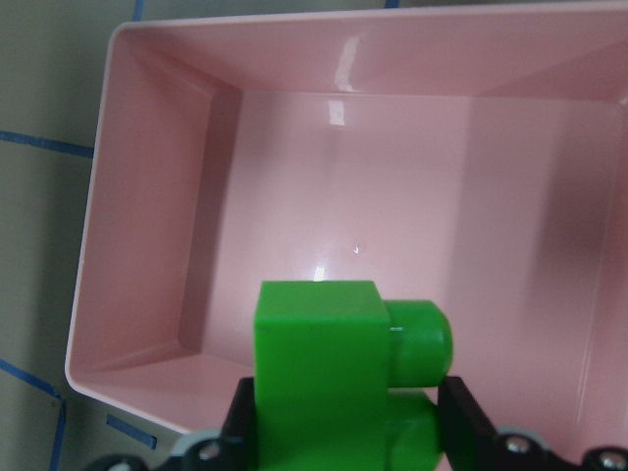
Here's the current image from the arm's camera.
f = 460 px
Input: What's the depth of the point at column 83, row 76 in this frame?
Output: 0.451 m
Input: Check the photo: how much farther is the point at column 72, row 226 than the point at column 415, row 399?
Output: 0.304 m
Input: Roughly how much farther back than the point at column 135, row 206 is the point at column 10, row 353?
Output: 0.152 m
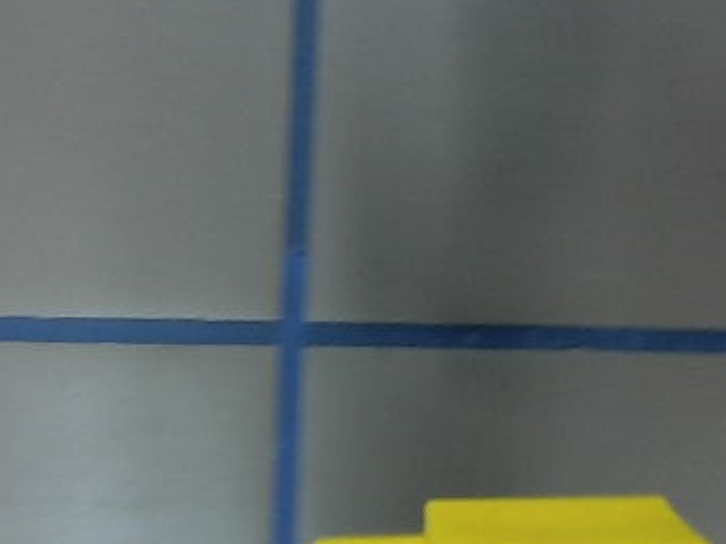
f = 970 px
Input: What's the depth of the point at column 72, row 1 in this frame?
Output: 0.397 m
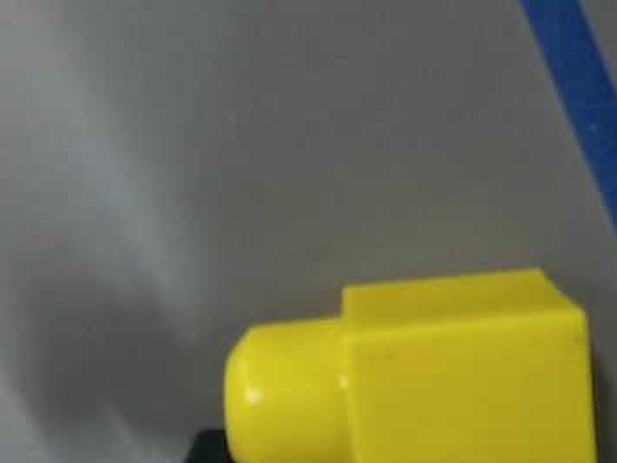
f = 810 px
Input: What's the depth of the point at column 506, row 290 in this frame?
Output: 0.141 m
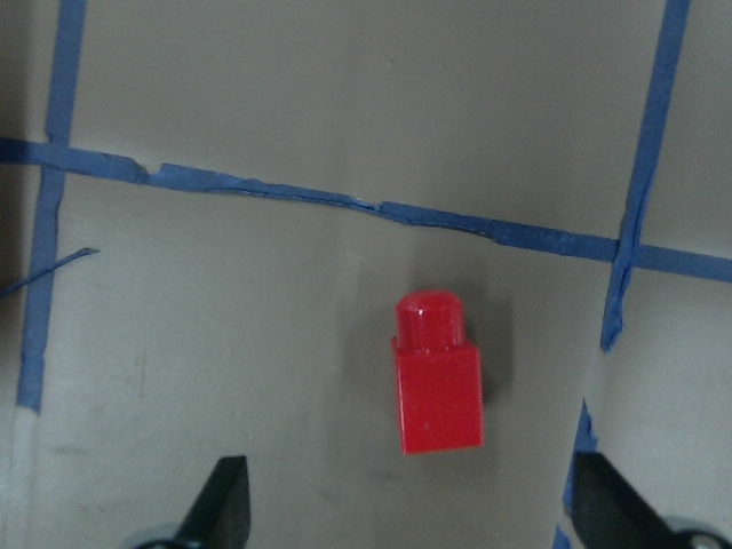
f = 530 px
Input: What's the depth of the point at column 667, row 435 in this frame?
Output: 0.236 m
